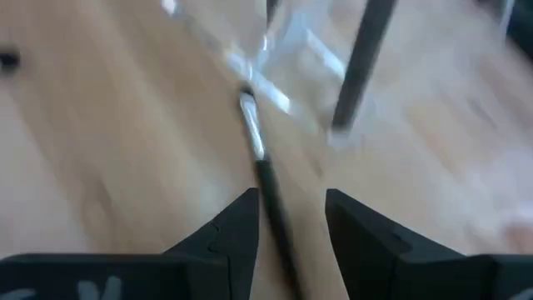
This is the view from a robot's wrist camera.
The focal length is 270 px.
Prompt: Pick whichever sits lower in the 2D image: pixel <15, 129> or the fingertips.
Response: the fingertips

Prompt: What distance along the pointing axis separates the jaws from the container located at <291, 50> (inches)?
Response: 2.8

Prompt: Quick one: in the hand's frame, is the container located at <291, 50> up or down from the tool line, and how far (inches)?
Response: up by 2.2

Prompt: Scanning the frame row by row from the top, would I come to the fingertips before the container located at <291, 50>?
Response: no

